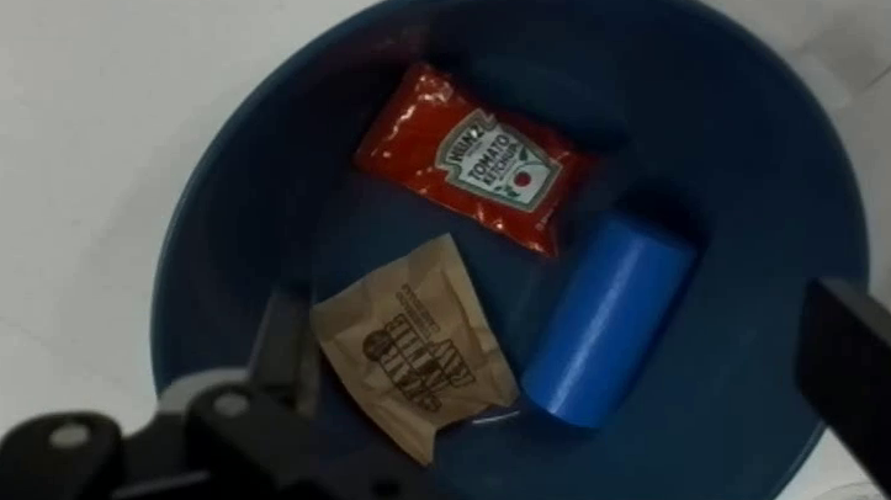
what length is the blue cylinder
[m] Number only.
0.062
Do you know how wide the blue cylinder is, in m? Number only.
0.029
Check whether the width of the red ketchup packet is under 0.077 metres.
Yes.
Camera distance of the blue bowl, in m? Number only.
0.242
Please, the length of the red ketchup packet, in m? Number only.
0.058
